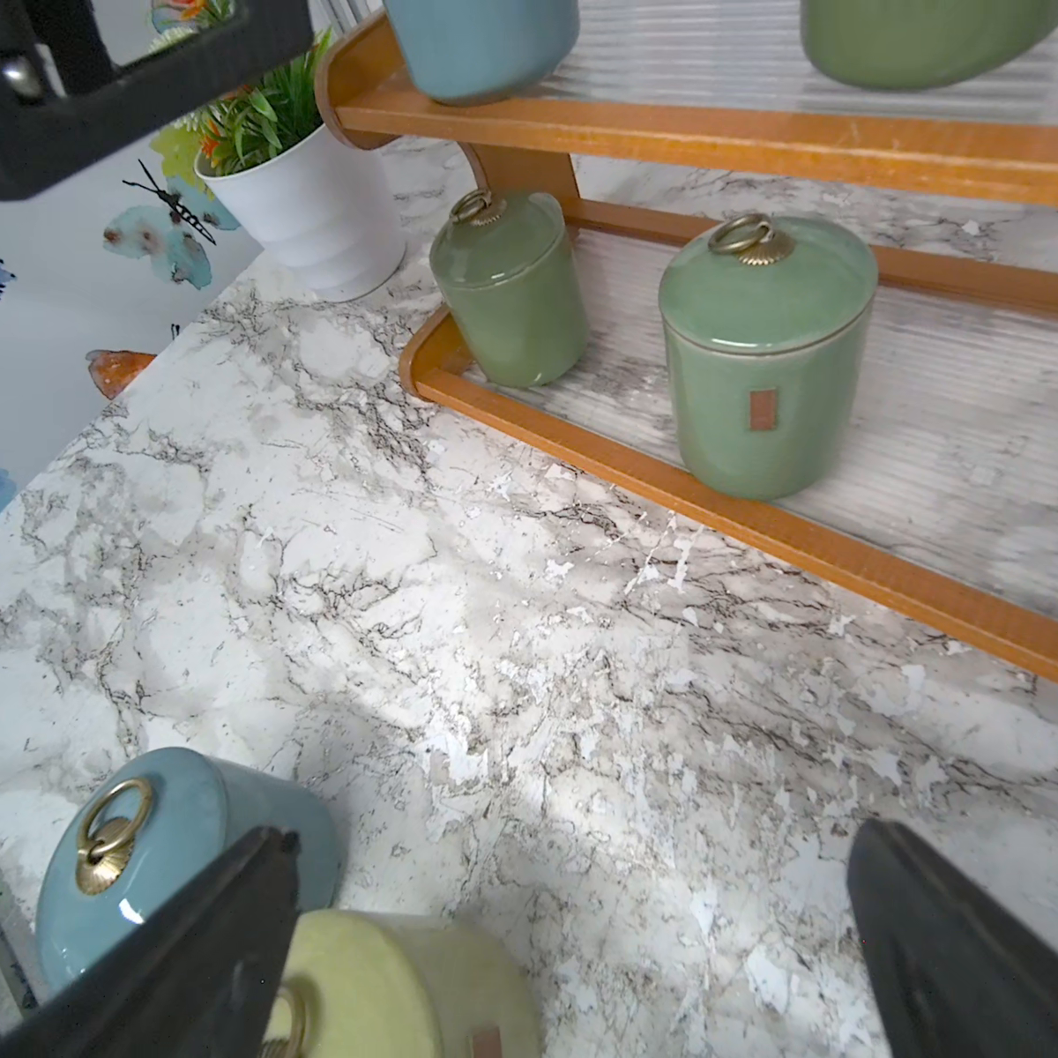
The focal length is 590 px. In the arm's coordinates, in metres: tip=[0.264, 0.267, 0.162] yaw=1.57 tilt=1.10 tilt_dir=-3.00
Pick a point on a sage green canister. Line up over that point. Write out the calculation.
Sage green canister: pixel (868, 41)
Spot straight below the gripper: (672, 927)
Offset right in the image ~ 0.093 m
Offset up in the image ~ 0.185 m
Image right, in the arm's axes = (cos(yaw), sin(yaw)) = (cos(1.57), sin(1.57)) = (0.001, 1.000)
Image up, in the arm's axes = (-sin(yaw), cos(yaw)) = (-1.000, 0.001)
Move = offset right * image right + offset up * image up = 0.093 * (0.001, 1.000) + 0.185 * (-1.000, 0.001) = (-0.185, 0.093) m
Target = tip + move = (0.264, 0.267) + (-0.185, 0.093) = (0.079, 0.360) m
Distance to move = sqrt((-0.185)**2 + 0.093**2) = 0.207 m
Lined up before the move (within 0.02 m)? 0.207 >= 0.02, so no
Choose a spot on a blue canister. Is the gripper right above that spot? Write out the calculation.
Blue canister: pixel (181, 802)
Spot straight below the gripper: (672, 927)
Offset right in the image ~ -0.158 m
Offset up in the image ~ 0.031 m
Image right, in the arm's axes = (cos(yaw), sin(yaw)) = (cos(1.57), sin(1.57)) = (0.001, 1.000)
Image up, in the arm's axes = (-sin(yaw), cos(yaw)) = (-1.000, 0.001)
Move = offset right * image right + offset up * image up = -0.158 * (0.001, 1.000) + 0.031 * (-1.000, 0.001) = (-0.031, -0.158) m
Target = tip + move = (0.264, 0.267) + (-0.031, -0.158) = (0.233, 0.109) m
Distance to move = sqrt((-0.031)**2 + (-0.158)**2) = 0.161 m
Lined up (within 0.02 m)? 0.161 >= 0.02, so no
